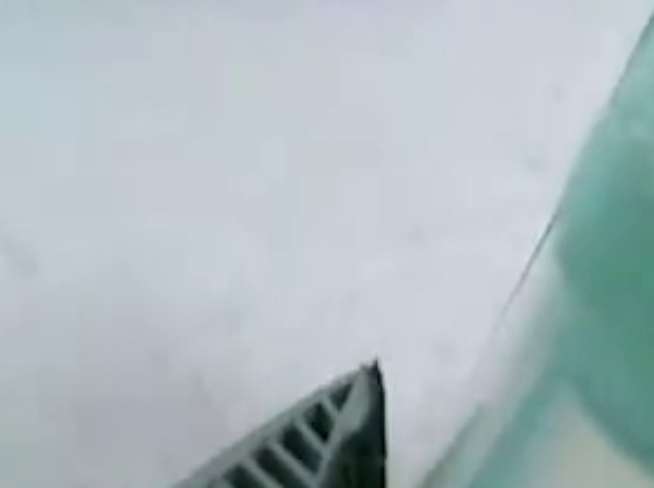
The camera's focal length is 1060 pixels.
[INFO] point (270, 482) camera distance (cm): 10.5
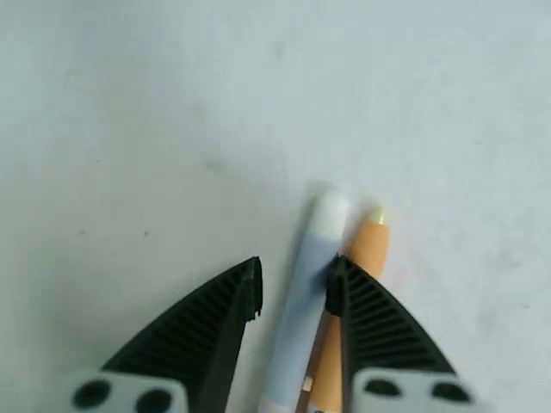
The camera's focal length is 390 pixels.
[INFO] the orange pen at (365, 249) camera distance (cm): 13.2
